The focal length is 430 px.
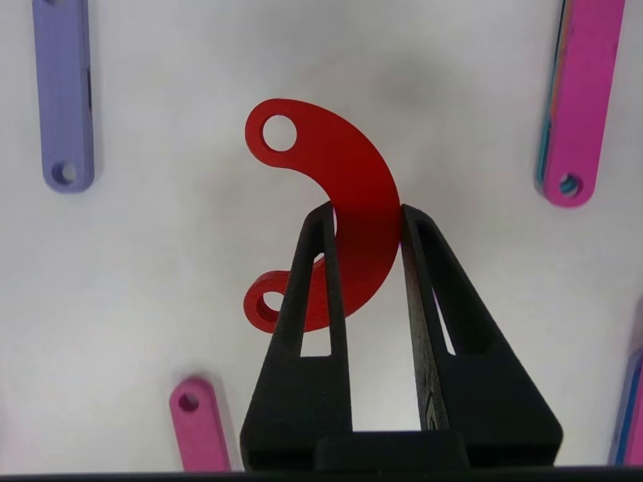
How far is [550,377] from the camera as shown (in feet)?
0.606

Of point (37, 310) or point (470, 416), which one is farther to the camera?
point (37, 310)

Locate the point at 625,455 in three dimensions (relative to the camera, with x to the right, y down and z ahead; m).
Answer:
(0.129, 0.091, 0.177)

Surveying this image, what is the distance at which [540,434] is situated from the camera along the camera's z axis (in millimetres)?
64

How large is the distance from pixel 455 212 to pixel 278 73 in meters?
0.095

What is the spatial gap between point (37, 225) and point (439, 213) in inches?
6.88

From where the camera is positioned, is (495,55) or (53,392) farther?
(53,392)

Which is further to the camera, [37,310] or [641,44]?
[37,310]

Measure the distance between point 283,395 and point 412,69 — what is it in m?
0.150

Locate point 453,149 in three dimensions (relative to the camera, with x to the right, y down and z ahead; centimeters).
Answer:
(5.6, -3.8, 18.0)

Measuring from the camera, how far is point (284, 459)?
66 millimetres

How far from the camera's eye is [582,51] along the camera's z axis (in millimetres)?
162

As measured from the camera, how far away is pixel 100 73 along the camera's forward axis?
0.186 m

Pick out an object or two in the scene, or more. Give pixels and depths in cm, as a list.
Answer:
- purple strip (64,100): 18.0 cm

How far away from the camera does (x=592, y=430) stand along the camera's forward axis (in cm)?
18.6

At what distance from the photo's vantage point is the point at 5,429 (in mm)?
202

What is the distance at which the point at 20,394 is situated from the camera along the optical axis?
20.0 centimetres
